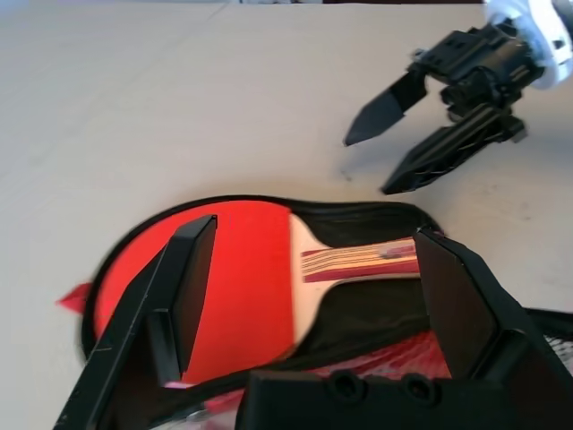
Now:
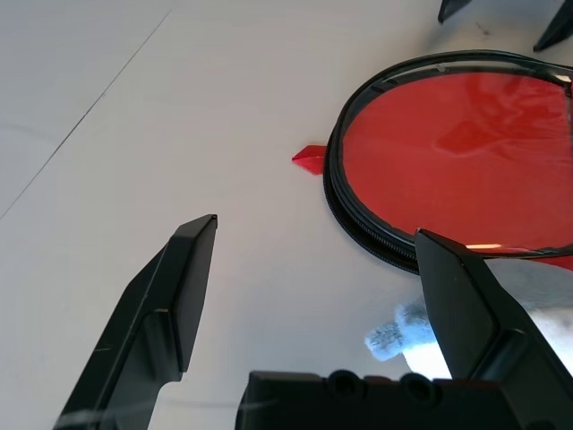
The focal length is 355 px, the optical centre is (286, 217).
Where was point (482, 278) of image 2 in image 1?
on the gripper
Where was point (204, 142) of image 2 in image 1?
[65, 273]
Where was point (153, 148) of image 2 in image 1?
[8, 277]
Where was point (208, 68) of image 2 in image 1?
[91, 195]
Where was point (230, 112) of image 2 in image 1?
[100, 242]
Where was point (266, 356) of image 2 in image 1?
out of view
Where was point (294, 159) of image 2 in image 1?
hidden
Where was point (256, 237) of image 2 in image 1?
hidden
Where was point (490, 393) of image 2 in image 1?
on the gripper
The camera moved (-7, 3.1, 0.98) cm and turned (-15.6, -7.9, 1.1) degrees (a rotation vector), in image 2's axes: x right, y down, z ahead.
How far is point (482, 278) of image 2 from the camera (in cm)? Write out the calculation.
Same point in image 1: it moves with the camera, so can't triangulate
Estimated depth ≈ 9.1 cm
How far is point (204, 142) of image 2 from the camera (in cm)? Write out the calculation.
Same point in image 1: (65, 273)
Lens distortion: small
Corrected for the turn = (65, 273) rotated by (15.6, 7.9, -1.1) degrees = (129, 179)
Parallax in x = 129 - 204 = -75 px
Pixels from centre = 129 - 286 = -157 px
Depth = (focal length * move right - pixels from centre * move ahead) / parallax = (355 * (-7) - (-157) * 0.98) / (-75) = (-2485 - (-153.86)) / (-75) = -2331.14 / (-75) = 31.1 cm
